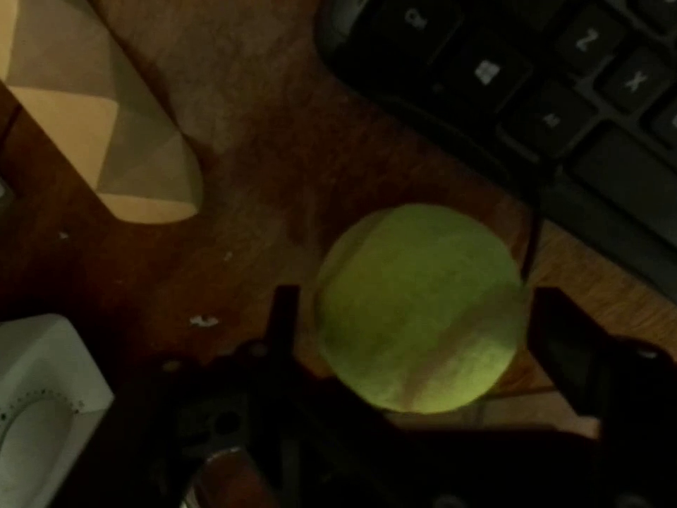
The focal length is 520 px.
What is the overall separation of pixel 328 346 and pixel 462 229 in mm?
50

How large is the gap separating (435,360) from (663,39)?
10.3 centimetres

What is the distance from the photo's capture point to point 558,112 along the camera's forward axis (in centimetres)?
14.7

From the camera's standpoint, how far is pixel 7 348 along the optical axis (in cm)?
15.1

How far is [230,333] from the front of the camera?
0.206 metres

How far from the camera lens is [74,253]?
0.185 metres

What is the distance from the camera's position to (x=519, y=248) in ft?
0.624

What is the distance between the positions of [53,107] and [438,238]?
0.108 m

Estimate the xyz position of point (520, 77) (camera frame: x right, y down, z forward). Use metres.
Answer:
(0.049, -0.048, 0.142)

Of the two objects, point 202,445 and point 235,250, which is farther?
point 235,250

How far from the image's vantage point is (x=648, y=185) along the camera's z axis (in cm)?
16.0

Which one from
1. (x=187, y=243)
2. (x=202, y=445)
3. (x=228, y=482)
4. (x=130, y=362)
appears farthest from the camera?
(x=228, y=482)

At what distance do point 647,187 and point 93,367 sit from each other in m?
0.191

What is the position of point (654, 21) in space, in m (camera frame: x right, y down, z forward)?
(0.080, -0.059, 0.136)

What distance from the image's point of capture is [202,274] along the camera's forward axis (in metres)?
0.192

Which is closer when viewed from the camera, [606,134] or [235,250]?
[606,134]

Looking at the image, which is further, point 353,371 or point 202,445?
point 353,371

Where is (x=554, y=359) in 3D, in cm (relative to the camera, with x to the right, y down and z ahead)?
(6.2, 3.0, 15.1)

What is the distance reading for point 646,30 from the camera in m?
0.137

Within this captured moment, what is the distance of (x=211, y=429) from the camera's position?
113 millimetres

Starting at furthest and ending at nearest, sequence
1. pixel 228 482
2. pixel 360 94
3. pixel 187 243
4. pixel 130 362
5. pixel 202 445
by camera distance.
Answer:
pixel 228 482 → pixel 130 362 → pixel 187 243 → pixel 360 94 → pixel 202 445

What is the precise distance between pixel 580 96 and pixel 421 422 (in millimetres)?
146

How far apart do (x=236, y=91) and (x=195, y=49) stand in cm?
1.6
